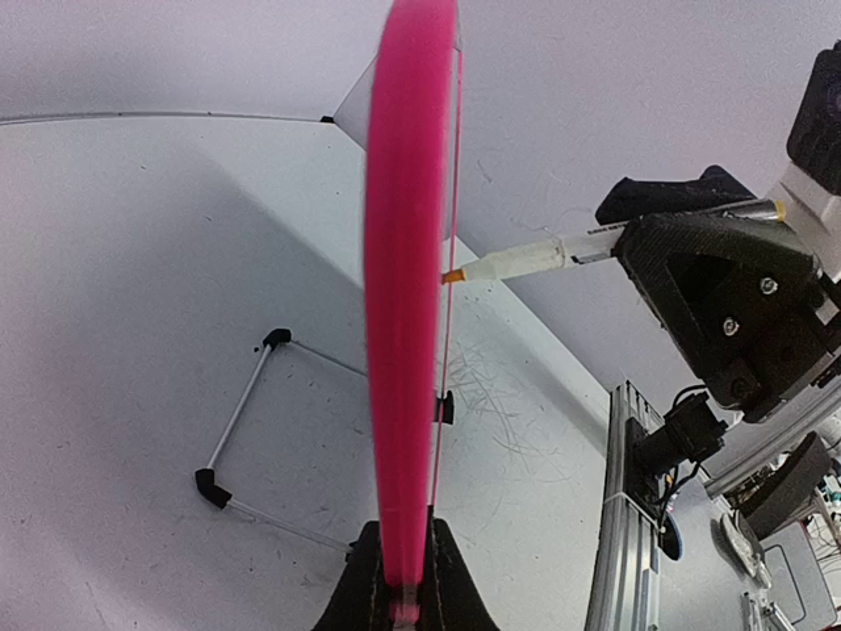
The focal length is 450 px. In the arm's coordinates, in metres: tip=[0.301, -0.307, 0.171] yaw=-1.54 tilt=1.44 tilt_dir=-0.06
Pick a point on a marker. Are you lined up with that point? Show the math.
Marker: pixel (561, 253)
Spot straight below the gripper: below the picture
Gap right in the picture ~ 0.013 m
Gap up in the picture ~ 0.062 m
Picture right, in the arm's axes = (cos(yaw), sin(yaw)) = (cos(-1.54), sin(-1.54)) = (0.031, -1.000)
Picture up, in the arm's axes = (-sin(yaw), cos(yaw)) = (1.000, 0.031)
Move = gap right * picture right + gap up * picture up = 0.013 * (0.031, -1.000) + 0.062 * (1.000, 0.031) = (0.062, -0.011) m
Target = tip + move = (0.301, -0.307) + (0.062, -0.011) = (0.363, -0.318) m
Distance to move = sqrt(0.062**2 + (-0.011)**2) = 0.063 m
Lined up (within 0.02 m)? 0.063 >= 0.02, so no
